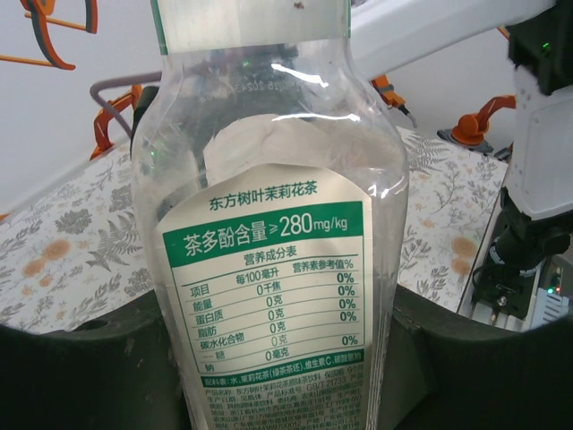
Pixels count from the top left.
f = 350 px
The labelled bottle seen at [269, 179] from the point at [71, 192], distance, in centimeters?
70.6 centimeters.
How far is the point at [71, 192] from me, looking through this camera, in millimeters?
651 millimeters.
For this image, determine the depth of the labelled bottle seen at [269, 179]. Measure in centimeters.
6.6 centimeters.
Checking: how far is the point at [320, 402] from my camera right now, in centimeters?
8.3 centimeters.
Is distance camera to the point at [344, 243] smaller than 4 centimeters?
No.
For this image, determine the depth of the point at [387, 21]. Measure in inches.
9.6 inches.
